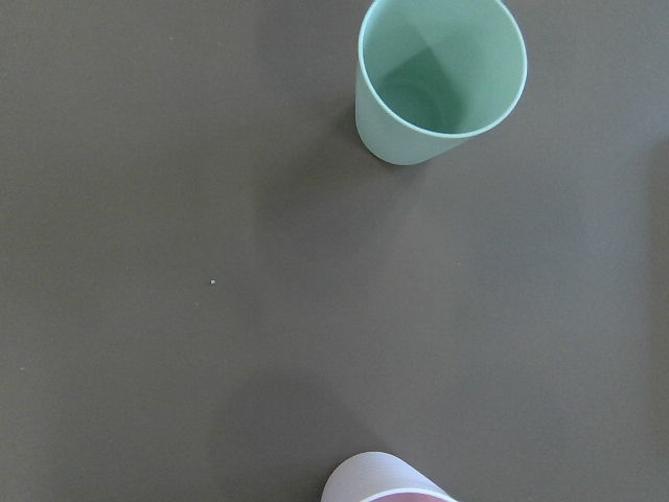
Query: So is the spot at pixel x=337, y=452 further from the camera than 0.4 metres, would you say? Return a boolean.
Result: False
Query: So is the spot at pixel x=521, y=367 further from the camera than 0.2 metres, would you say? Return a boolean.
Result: True
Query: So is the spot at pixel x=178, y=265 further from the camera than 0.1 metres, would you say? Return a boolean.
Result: True
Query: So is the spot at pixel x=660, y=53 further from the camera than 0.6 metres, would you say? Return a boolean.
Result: False
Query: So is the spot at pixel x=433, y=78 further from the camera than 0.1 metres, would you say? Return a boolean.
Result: True
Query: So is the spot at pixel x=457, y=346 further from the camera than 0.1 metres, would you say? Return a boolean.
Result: True
